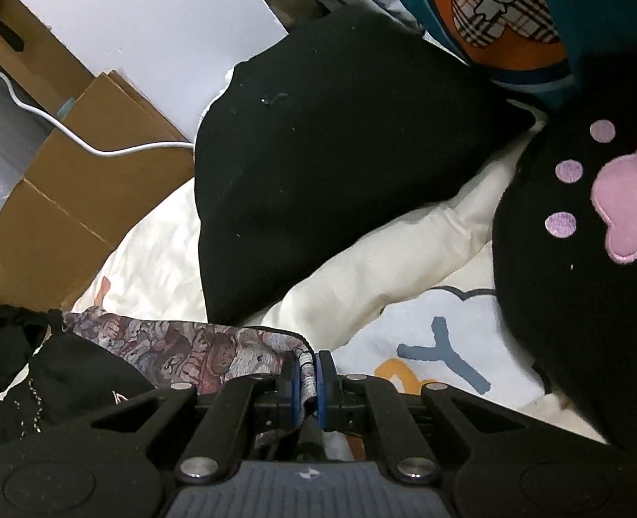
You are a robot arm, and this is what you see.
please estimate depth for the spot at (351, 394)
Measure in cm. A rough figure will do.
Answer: That's 10 centimetres.
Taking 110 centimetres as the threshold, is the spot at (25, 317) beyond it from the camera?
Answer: no
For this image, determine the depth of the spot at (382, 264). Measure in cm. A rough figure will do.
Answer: Depth: 23 centimetres.
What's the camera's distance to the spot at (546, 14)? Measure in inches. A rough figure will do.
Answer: 7 inches.
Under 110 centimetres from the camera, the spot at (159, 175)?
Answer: yes
